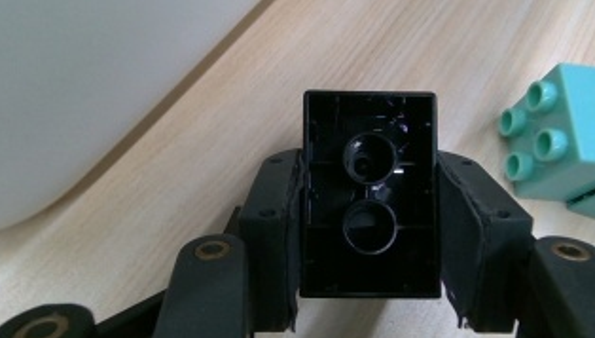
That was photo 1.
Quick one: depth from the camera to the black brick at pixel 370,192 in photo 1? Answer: 3.4 inches
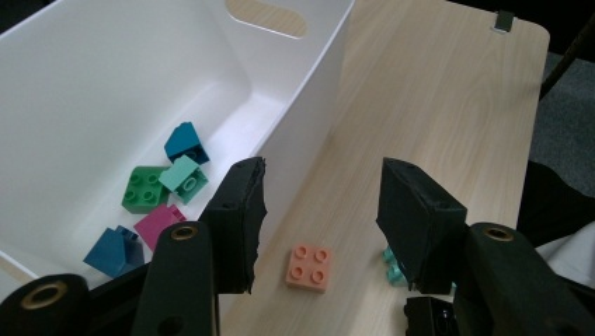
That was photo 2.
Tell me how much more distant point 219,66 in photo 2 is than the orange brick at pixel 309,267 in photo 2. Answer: 4.1 inches
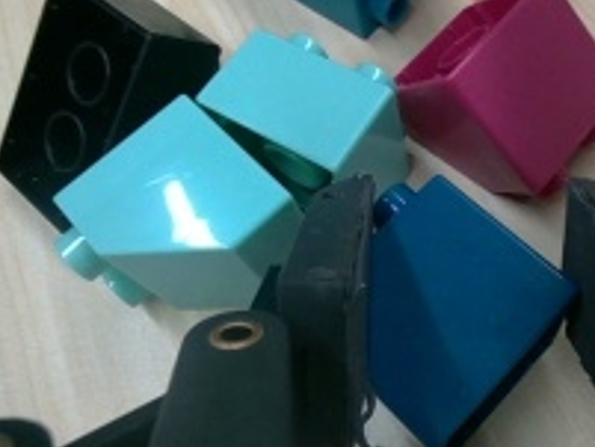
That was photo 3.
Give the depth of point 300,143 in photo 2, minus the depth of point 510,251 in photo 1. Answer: 5.7 inches
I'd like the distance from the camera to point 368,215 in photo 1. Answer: 3.4 inches
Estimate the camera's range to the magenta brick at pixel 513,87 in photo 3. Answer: 4.4 inches
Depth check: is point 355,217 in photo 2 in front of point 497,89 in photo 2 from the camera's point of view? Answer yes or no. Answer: yes
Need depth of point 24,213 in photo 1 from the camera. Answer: 4.1 inches
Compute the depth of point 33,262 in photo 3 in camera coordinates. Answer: 6.0 inches
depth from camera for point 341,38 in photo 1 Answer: 5.9 inches
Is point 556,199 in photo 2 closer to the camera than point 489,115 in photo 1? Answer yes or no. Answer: no
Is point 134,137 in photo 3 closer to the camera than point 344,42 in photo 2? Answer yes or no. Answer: yes
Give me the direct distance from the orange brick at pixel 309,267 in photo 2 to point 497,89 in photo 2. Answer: 12.3 inches
